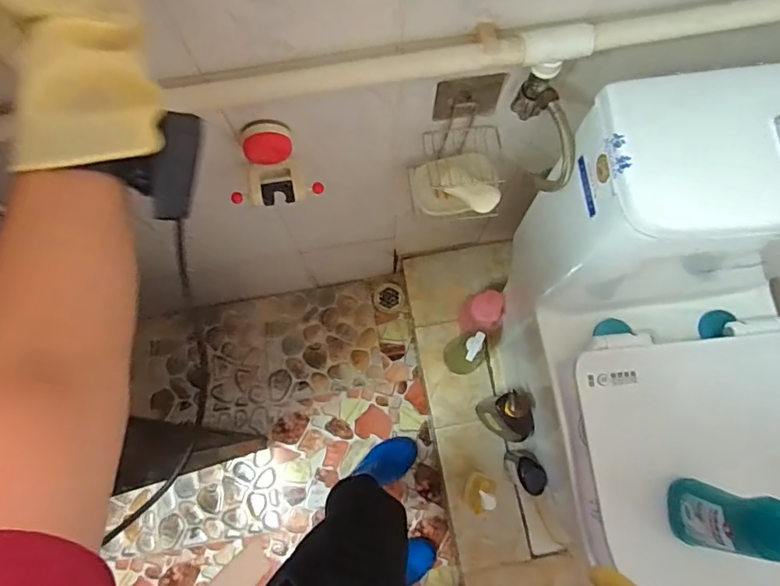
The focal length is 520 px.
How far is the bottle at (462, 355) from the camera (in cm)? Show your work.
Edge pixels: (464, 334), (464, 374)
Actual span ≈ 8.5 cm
Span in pixels = 374 − 334 = 40 px
Distance from the camera = focal length × actual span / span in pixels = 520 × 8.5 / 40 = 110.5 cm
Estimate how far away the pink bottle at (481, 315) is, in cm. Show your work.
Edge pixels: (459, 312), (504, 312)
Actual span ≈ 9.7 cm
Span in pixels = 504 − 459 = 45 px
Distance from the camera = focal length × actual span / span in pixels = 520 × 9.7 / 45 = 112.1 cm
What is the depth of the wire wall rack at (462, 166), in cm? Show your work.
Edge pixels: (457, 100), (457, 217)
Actual span ≈ 15.9 cm
Span in pixels = 217 − 100 = 117 px
Distance from the camera = focal length × actual span / span in pixels = 520 × 15.9 / 117 = 70.7 cm
